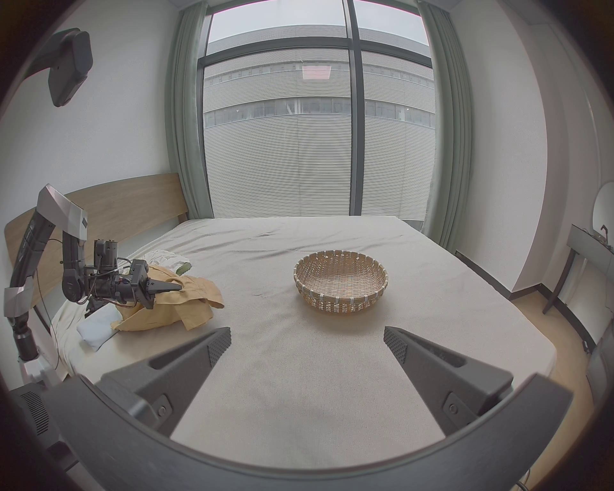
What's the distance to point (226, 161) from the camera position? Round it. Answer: 134 centimetres
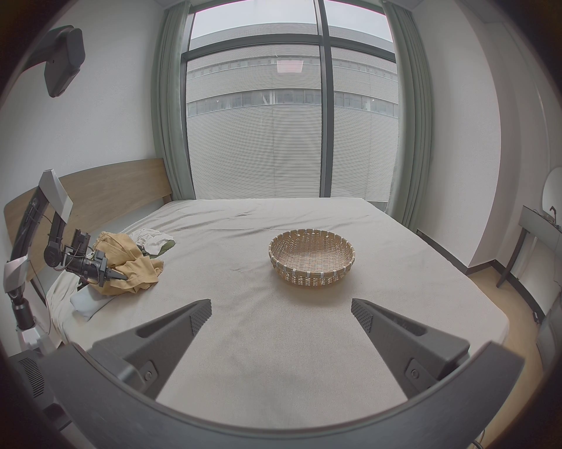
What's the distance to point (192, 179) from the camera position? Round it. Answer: 146 centimetres
